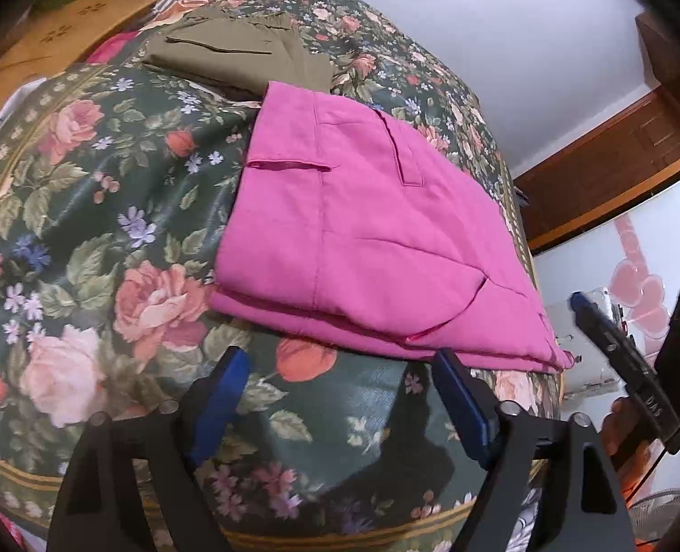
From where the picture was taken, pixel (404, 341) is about 0.123 m away.
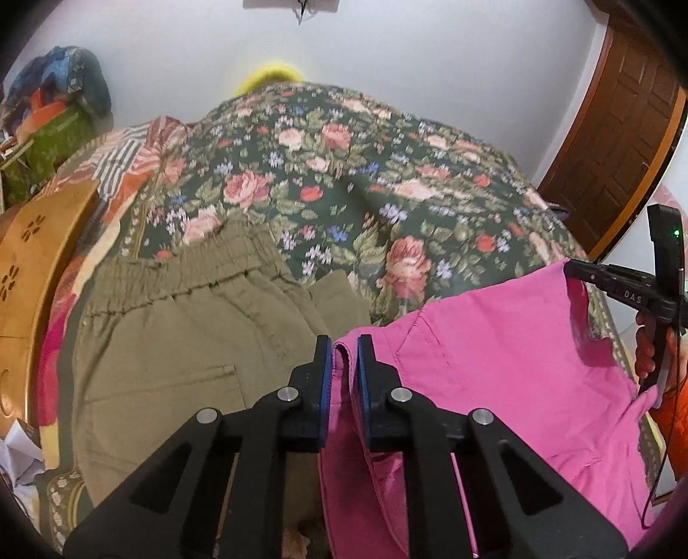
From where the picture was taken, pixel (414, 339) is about 0.155 m away.
